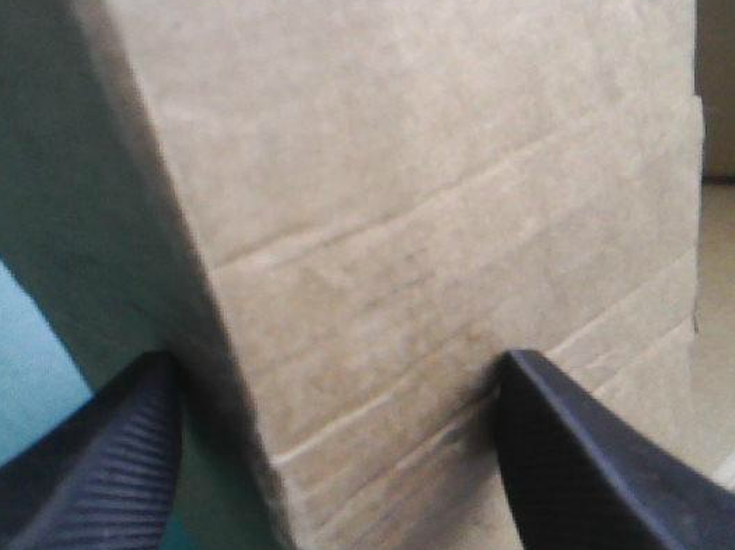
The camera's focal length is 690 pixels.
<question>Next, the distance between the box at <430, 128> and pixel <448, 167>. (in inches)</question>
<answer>0.3 in</answer>
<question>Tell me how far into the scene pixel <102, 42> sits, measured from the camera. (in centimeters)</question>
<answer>7.0 cm</answer>
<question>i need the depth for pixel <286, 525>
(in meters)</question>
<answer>0.105 m</answer>
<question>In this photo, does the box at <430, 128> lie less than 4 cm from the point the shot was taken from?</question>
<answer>no</answer>
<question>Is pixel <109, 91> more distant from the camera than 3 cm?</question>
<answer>yes</answer>
